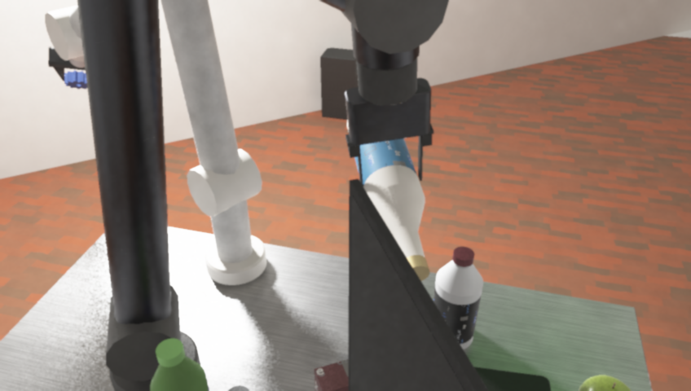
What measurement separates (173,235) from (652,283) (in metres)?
1.879

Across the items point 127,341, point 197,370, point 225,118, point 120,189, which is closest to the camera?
point 120,189

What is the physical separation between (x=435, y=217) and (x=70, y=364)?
73.34 inches

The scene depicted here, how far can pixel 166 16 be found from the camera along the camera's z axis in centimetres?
78.3

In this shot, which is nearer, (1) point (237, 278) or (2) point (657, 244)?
(1) point (237, 278)

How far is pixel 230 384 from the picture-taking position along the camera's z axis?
0.835 metres

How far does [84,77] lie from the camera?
123.6cm

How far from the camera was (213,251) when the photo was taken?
3.360 ft

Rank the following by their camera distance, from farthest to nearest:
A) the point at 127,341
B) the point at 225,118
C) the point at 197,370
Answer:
1. the point at 225,118
2. the point at 127,341
3. the point at 197,370

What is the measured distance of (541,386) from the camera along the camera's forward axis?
82.2cm

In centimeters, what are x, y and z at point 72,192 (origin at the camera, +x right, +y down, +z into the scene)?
(-128.6, -1.3, 269.1)

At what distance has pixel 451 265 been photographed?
82.5 cm

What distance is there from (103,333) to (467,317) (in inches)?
22.61

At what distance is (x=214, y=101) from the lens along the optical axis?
841 mm

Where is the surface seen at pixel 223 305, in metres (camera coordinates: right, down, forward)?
(-0.206, 0.185, 0.964)

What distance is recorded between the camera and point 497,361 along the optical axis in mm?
869

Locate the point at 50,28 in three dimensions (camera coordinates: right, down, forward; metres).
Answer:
(-0.514, -0.290, 0.992)

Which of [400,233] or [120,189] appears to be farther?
[400,233]

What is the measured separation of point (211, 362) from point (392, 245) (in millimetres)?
572

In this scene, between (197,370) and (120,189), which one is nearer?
(120,189)

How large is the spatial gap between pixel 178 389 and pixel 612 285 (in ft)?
6.427

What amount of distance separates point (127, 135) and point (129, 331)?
0.276 metres

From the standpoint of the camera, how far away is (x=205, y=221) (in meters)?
2.507
